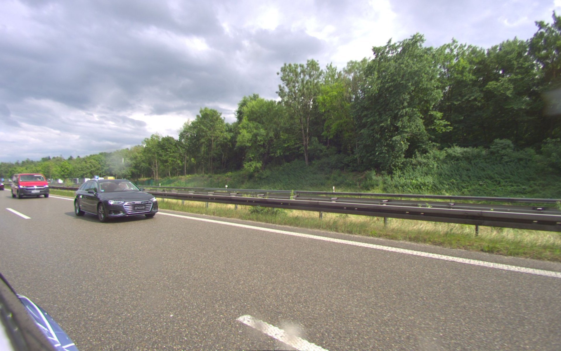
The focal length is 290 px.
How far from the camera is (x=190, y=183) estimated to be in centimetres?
6017

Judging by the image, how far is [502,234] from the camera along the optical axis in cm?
608

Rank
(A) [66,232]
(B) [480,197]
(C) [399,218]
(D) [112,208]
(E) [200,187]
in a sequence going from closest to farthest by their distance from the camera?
(C) [399,218], (A) [66,232], (D) [112,208], (B) [480,197], (E) [200,187]

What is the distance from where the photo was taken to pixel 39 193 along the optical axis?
23.4 meters

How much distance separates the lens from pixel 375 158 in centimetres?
3924

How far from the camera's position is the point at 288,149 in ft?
164

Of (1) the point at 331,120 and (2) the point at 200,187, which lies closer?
(1) the point at 331,120

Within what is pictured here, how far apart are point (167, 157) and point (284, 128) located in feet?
142

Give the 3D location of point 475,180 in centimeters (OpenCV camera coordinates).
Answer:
(1854, 58, 2710)

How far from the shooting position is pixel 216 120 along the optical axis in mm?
65604

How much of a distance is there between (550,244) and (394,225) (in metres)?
2.82

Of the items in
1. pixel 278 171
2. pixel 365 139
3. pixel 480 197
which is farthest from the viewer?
pixel 278 171

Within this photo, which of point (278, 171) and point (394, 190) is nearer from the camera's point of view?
point (394, 190)

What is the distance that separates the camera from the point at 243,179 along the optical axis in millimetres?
51026

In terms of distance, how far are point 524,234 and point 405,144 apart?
26.9 metres

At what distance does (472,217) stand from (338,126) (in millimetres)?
33596

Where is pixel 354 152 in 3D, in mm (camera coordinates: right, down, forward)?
(9426, -2593, 35101)

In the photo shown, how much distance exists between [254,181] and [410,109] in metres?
24.5

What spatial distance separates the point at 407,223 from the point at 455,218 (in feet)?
7.87

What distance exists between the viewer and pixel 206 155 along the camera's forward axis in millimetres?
79705

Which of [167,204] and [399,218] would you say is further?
[167,204]

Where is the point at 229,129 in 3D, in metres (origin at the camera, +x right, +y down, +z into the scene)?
(-12.06, -11.34, 76.05)

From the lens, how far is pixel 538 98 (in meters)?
36.6
